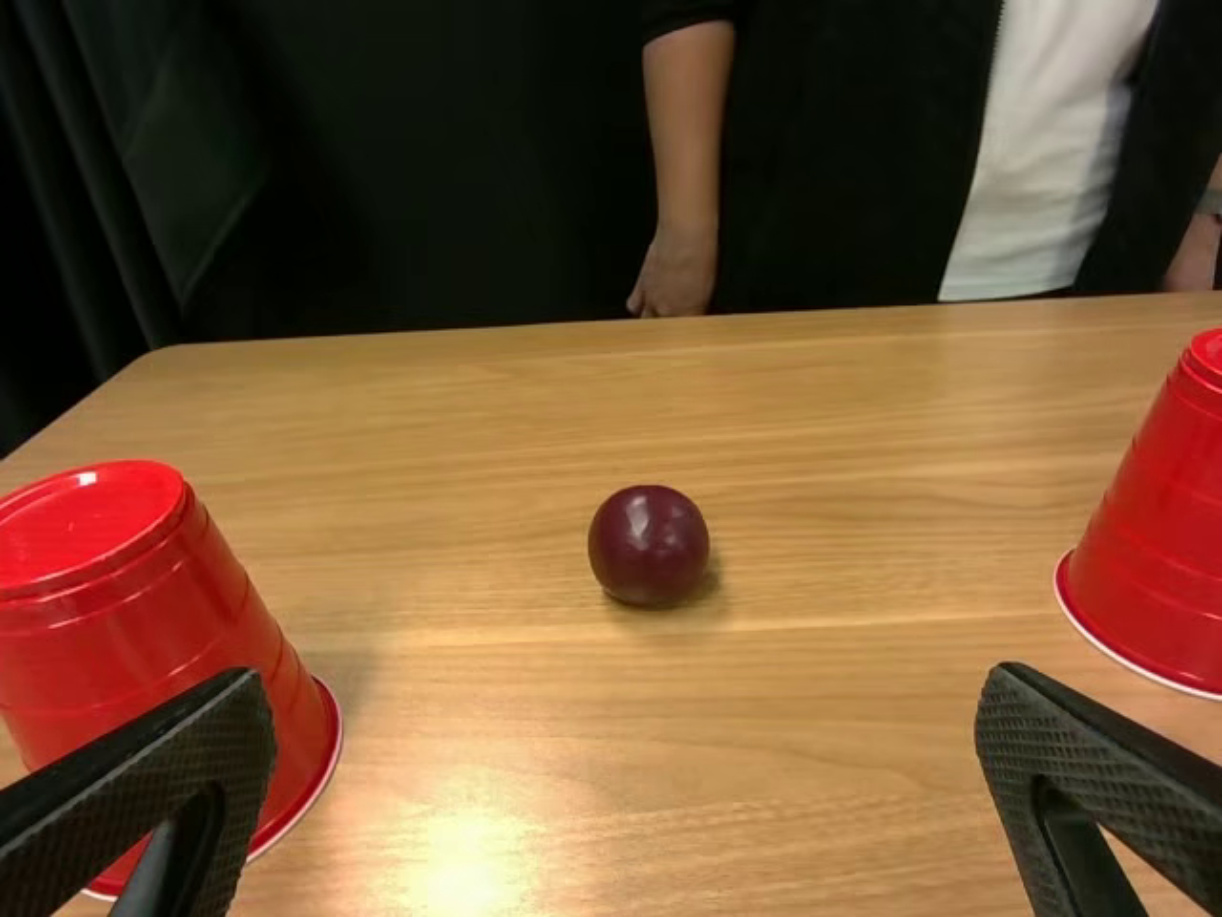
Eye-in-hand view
**How wide should I open the fingers to get around the dark purple ball near x=646, y=533?**
Approximately 51 millimeters.

**Is it the red plastic cup near x=128, y=602 or the dark purple ball near x=646, y=533 that's closer to the camera?**
The red plastic cup, it seems.

